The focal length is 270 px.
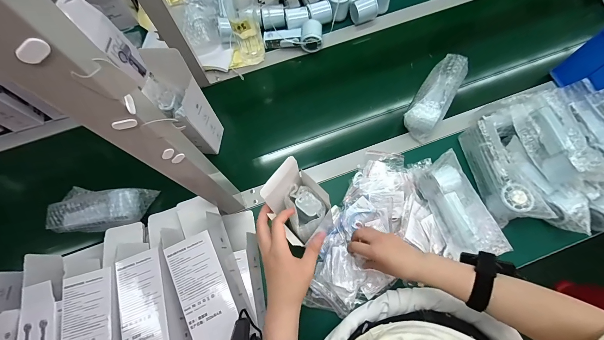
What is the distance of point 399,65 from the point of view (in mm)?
2001

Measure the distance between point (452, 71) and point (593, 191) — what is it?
0.351m

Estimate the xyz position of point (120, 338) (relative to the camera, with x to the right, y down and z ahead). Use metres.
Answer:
(-0.257, 0.239, 0.378)

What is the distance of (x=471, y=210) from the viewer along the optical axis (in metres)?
0.491

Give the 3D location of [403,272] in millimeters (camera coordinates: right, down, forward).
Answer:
(160, 162, 419)

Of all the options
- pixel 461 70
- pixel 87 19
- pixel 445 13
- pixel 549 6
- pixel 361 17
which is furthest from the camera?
pixel 445 13

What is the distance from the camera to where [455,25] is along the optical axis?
152.7 cm

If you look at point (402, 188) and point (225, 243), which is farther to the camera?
point (402, 188)

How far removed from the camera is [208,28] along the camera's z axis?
67.0 cm

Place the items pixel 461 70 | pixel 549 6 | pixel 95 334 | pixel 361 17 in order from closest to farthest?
pixel 95 334 < pixel 461 70 < pixel 361 17 < pixel 549 6

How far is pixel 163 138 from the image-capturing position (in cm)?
25.7

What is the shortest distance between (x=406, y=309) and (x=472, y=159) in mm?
343

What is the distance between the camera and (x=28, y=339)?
38.2 cm

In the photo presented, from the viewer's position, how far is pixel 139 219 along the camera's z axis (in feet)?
1.763

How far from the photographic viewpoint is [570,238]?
503 mm

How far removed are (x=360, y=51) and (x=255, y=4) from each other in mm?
1617

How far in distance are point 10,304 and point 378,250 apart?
24.35 inches

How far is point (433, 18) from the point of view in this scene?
1.609 metres

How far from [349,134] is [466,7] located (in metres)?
1.329

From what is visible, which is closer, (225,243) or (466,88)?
(225,243)

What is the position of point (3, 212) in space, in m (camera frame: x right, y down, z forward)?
(-1.134, 0.161, 1.011)

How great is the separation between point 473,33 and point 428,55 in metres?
0.346

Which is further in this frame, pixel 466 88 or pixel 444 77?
pixel 466 88
